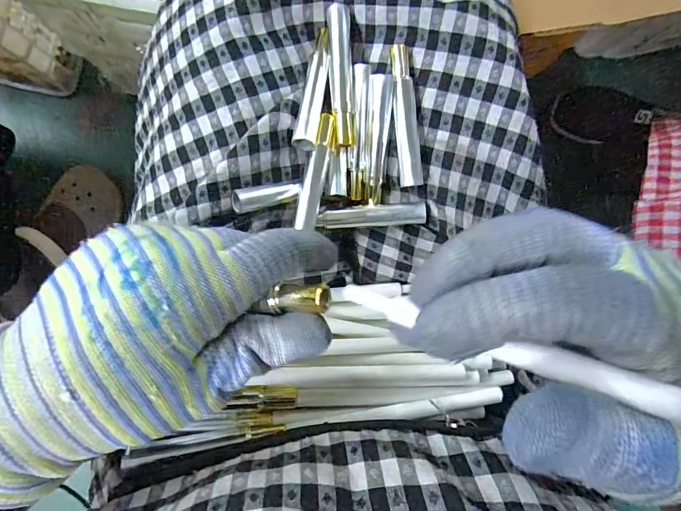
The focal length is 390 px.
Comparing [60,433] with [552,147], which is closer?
[60,433]

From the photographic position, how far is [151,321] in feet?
0.43

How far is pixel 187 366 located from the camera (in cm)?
14.0

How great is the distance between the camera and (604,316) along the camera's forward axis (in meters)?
0.10

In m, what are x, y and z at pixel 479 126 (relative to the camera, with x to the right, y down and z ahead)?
(0.088, -0.082, 0.250)

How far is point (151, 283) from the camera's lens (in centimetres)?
13.4

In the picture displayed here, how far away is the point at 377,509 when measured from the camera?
154mm

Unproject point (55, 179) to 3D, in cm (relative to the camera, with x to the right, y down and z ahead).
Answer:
(-39.1, -10.5, 54.2)

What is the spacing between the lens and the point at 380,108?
0.24 meters

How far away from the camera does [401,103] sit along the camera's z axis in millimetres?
242

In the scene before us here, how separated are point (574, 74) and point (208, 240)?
0.71 meters

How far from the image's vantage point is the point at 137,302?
0.13 metres

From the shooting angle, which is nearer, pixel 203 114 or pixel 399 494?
pixel 399 494

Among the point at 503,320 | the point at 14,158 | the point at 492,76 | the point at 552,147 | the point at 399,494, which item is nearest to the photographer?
the point at 503,320

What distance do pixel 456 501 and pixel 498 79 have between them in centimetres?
22.4

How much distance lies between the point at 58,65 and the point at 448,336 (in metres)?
0.69

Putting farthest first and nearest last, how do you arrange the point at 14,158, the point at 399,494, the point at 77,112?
the point at 77,112 → the point at 14,158 → the point at 399,494

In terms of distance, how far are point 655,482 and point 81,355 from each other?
17.4 cm

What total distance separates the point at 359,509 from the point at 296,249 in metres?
0.10

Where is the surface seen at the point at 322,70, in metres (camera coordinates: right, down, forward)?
(-0.012, -0.118, 0.251)

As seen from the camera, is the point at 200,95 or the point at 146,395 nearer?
the point at 146,395

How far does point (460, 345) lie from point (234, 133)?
0.637ft

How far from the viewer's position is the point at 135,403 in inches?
5.16
